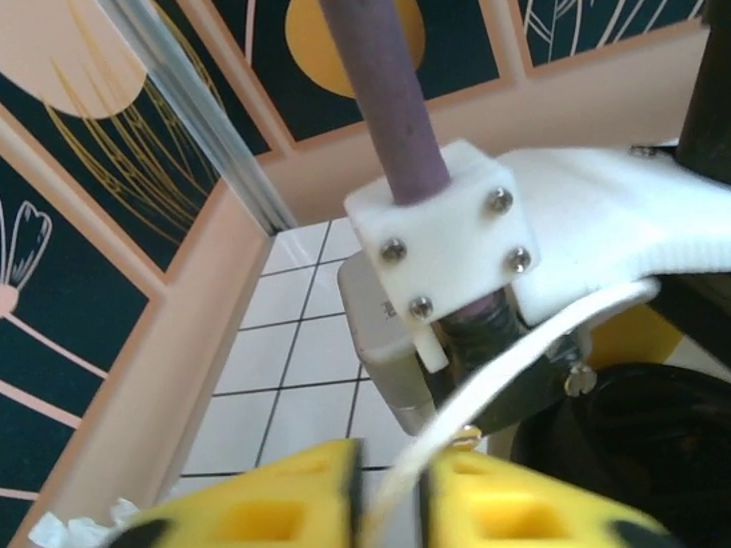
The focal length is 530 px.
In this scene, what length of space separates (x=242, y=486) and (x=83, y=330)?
0.551 metres

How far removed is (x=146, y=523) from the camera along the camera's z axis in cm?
6.6

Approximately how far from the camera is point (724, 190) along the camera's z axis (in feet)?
0.300

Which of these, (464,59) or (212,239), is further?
(212,239)

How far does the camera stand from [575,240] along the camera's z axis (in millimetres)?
82

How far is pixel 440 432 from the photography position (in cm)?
7.9

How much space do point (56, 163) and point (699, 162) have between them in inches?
23.99

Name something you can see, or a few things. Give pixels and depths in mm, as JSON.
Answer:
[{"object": "white bag handle", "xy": [492, 383], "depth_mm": 78}]

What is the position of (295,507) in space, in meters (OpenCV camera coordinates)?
(-0.009, 0.032, 0.071)

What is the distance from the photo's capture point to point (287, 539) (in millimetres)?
74

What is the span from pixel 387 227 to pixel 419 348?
0.077 feet

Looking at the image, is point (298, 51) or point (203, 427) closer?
point (203, 427)

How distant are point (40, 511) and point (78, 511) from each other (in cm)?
3.6

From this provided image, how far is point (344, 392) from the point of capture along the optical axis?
563mm

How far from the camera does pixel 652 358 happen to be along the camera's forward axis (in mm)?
153

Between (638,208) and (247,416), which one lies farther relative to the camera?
(247,416)

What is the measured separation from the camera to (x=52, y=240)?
1.768 feet

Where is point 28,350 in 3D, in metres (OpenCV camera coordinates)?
(-0.313, 0.071, 0.497)
